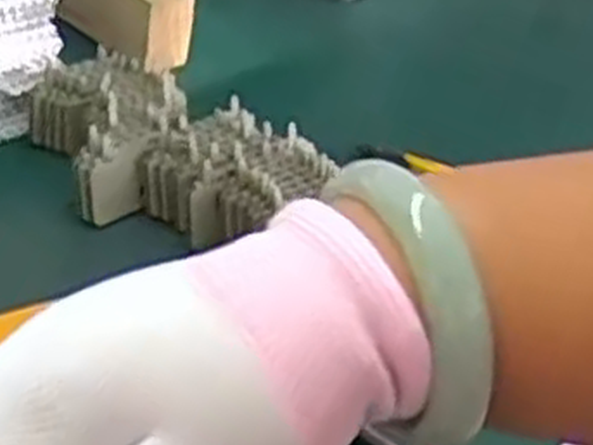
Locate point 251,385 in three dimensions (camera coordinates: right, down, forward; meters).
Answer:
(-0.010, 0.034, 0.230)

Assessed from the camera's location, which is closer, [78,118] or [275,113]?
[78,118]

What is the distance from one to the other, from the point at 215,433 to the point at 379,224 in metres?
0.07

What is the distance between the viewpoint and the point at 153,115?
724 mm

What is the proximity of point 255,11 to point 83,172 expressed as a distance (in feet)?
1.91

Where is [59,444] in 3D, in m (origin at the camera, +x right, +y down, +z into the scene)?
(-0.050, 0.047, 0.229)

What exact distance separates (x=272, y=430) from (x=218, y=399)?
0.046 feet

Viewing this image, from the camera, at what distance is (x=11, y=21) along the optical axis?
731 millimetres

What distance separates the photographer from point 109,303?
0.848ft

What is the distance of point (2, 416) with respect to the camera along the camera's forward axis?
9.15 inches

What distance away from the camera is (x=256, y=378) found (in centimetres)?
23.0

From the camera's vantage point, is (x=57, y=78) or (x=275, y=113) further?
(x=275, y=113)

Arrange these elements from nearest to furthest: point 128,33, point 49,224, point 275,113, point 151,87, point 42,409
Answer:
1. point 42,409
2. point 49,224
3. point 151,87
4. point 128,33
5. point 275,113

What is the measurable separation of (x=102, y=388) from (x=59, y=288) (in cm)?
40.2

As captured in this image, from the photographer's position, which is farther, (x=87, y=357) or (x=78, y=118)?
(x=78, y=118)

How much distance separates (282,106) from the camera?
51.38 inches

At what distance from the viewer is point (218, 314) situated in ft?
0.80

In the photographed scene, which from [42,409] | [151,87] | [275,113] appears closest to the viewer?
[42,409]

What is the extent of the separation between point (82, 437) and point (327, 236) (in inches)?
2.88

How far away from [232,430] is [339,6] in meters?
0.97

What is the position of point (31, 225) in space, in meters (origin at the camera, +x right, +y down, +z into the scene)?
(-0.166, 0.003, 0.676)

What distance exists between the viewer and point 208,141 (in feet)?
2.30

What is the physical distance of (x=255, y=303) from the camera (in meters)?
0.24
